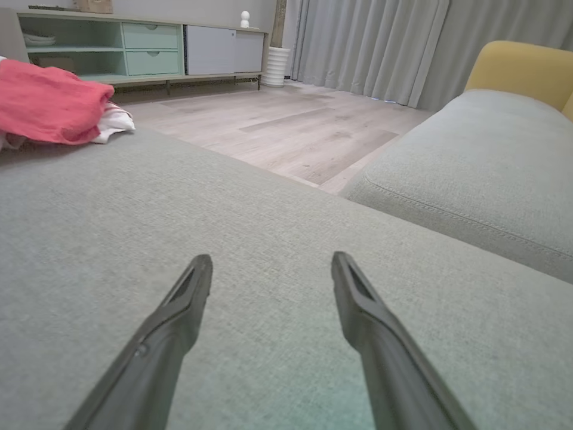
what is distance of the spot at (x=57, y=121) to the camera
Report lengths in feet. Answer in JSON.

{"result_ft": 1}

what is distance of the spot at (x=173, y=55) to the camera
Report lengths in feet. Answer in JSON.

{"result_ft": 7}

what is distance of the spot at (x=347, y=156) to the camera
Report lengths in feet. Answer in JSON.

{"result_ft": 5}

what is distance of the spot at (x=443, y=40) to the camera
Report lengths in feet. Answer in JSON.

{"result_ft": 10}

